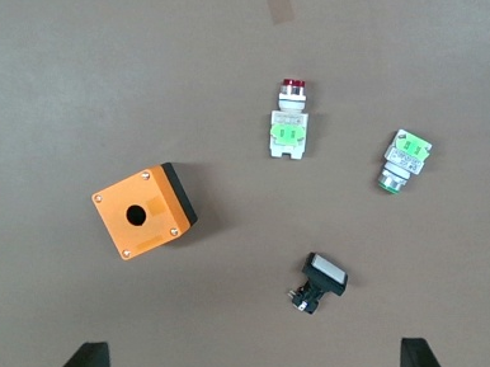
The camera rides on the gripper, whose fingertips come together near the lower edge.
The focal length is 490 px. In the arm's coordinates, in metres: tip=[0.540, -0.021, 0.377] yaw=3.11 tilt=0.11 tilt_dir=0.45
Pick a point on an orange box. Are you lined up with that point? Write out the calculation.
Orange box: at (146, 210)
Going straight down, the gripper lands at: (316, 172)
Gap right in the image ≈ -0.171 m
Gap up in the image ≈ -0.029 m
Image right, in the arm's axes = (cos(yaw), sin(yaw)) = (cos(3.11), sin(3.11)) = (-1.000, 0.032)
Image up, in the arm's axes = (-sin(yaw), cos(yaw)) = (-0.032, -1.000)
Move = gap right × image right + gap up × image up = -0.171 × (-1.000, 0.032) + (-0.029) × (-0.032, -1.000) = (0.172, 0.024) m
Target = tip + move = (0.540, -0.021) + (0.172, 0.024) = (0.712, 0.003) m
Distance to move = √(0.172² + 0.024²) = 0.174 m
Lined up (within 0.02 m)? 0.174 ≥ 0.02, so no
